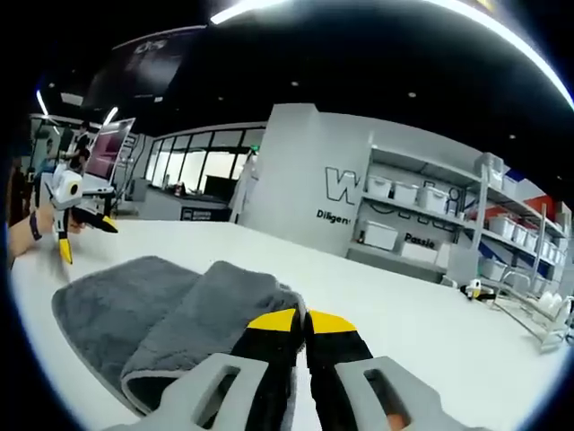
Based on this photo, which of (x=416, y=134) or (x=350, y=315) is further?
(x=416, y=134)

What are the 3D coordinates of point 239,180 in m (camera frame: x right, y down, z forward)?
(-0.858, -0.632, 2.616)

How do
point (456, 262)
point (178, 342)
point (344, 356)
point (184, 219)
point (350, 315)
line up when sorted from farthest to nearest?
point (184, 219), point (456, 262), point (350, 315), point (178, 342), point (344, 356)

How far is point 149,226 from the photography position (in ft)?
1.89

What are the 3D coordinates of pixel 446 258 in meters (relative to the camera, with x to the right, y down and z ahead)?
(1.729, 0.397, 1.697)

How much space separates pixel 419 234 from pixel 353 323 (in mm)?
2440

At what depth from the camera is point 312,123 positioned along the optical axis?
2642mm

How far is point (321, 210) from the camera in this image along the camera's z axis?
2.70 meters

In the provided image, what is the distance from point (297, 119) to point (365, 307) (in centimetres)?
295.5

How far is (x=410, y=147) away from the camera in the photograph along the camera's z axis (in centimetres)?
225.6

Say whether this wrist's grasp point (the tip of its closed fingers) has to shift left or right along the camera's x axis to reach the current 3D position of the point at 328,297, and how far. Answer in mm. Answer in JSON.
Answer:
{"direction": "right", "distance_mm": 64}

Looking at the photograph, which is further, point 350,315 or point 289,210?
point 289,210

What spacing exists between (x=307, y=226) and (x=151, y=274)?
2510mm

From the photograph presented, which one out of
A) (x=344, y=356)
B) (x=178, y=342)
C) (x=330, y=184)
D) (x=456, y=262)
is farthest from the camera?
(x=330, y=184)

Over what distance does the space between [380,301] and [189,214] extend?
2.33 m

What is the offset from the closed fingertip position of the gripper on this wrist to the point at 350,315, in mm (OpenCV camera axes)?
(101, 143, 239)

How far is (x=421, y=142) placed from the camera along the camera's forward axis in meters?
2.19

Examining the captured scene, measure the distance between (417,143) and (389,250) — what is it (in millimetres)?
1674

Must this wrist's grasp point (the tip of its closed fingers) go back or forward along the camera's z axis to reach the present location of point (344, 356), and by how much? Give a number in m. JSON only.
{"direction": "back", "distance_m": 0.063}

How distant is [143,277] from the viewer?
263 millimetres

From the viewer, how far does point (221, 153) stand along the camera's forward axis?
396.7 cm

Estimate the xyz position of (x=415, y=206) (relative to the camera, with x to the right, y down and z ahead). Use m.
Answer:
(1.244, -0.194, 1.733)

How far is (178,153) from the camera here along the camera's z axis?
14.889ft

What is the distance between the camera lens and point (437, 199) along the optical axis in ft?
5.36

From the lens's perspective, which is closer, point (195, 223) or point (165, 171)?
point (195, 223)

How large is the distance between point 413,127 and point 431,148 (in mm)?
427

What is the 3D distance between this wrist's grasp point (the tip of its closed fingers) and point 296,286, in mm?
360
